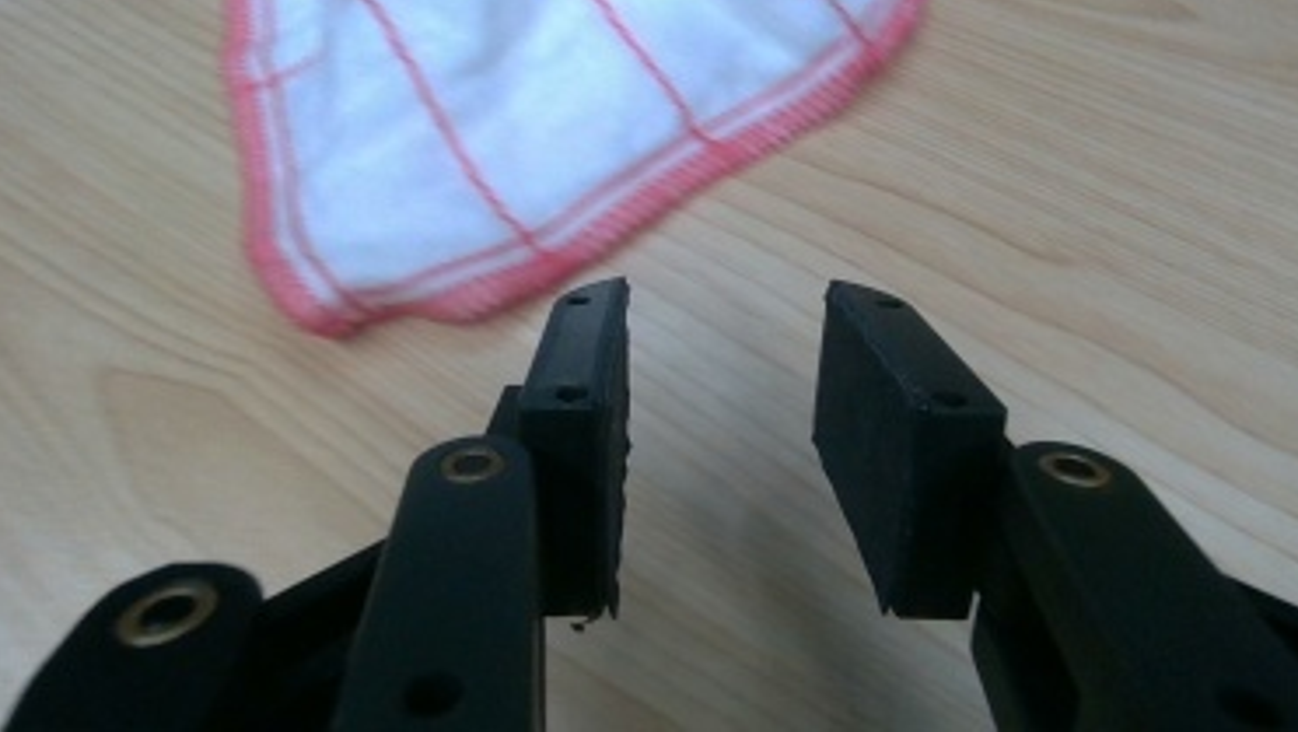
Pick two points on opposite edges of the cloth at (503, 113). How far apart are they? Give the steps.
True size ~ 14.3 cm
Endpoints: (236, 113), (830, 113)
Apparent size = 830 - 236 = 594 px
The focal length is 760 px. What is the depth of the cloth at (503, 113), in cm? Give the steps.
Distance = focal length * true size / apparent size = 760 * 14.3 / 594 = 18.3 cm
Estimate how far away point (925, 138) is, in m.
0.177
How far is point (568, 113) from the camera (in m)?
0.173
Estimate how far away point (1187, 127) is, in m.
0.178
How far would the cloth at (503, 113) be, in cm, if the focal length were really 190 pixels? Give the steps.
Distance = focal length * true size / apparent size = 190 * 14.3 / 594 = 4.6 cm
